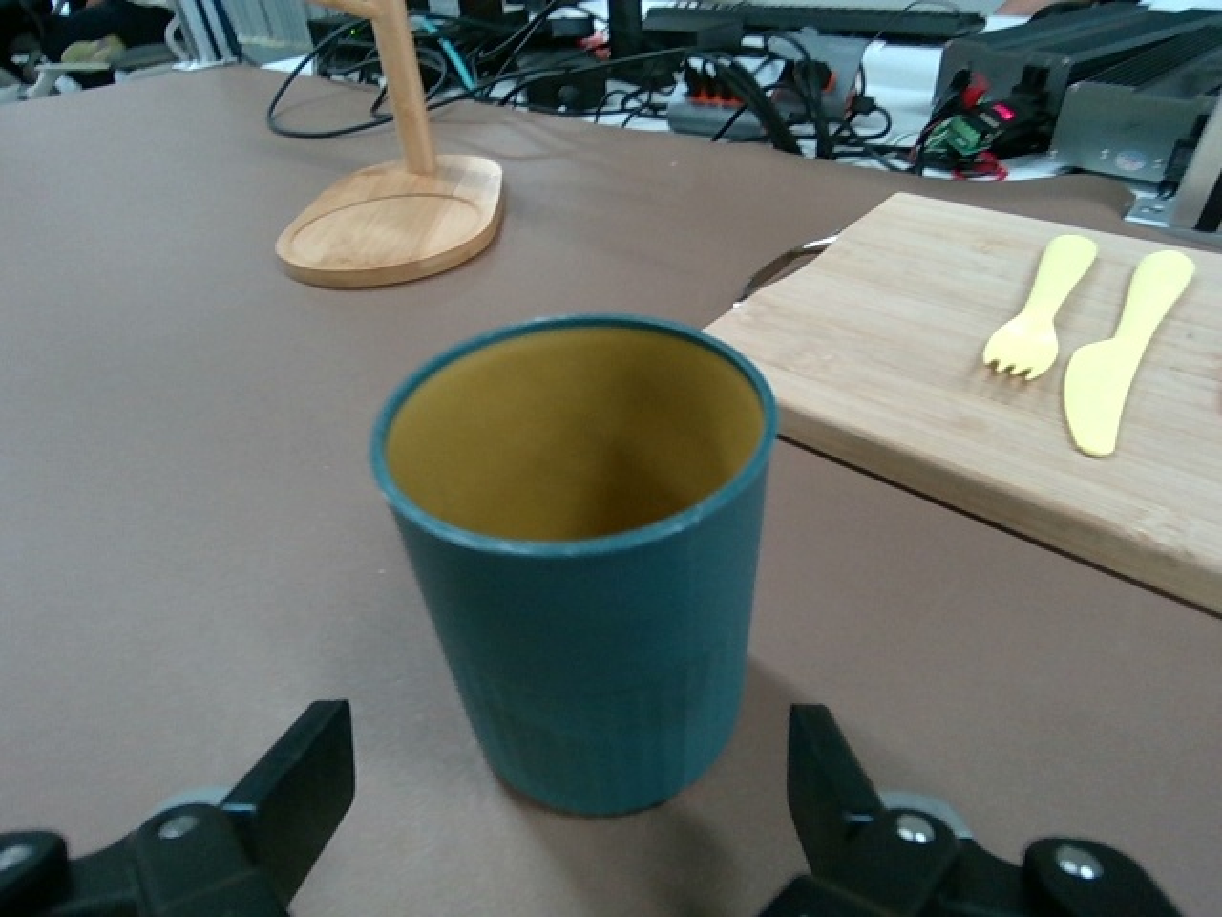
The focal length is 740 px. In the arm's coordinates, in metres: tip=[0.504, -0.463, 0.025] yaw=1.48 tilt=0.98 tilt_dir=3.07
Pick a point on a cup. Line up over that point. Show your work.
Cup: at (571, 574)
Where the gripper would land: (570, 746)
Offset right in the picture ≈ 0.006 m
Offset up in the picture ≈ -0.003 m
Picture right, in the arm's axes = (cos(yaw), sin(yaw)) = (cos(1.48), sin(1.48)) = (0.091, 0.996)
Picture up, in the arm's axes = (-sin(yaw), cos(yaw)) = (-0.996, 0.091)
Move = offset right × picture right + offset up × picture up = 0.006 × (0.091, 0.996) + (-0.003) × (-0.996, 0.091) = (0.004, 0.006) m
Goal = tip + move = (0.504, -0.463) + (0.004, 0.006) = (0.508, -0.457) m
Distance to move = √(0.004² + 0.006²) = 0.007 m
Lined up to begin with (within 0.02 m)? 0.007 < 0.02, so yes
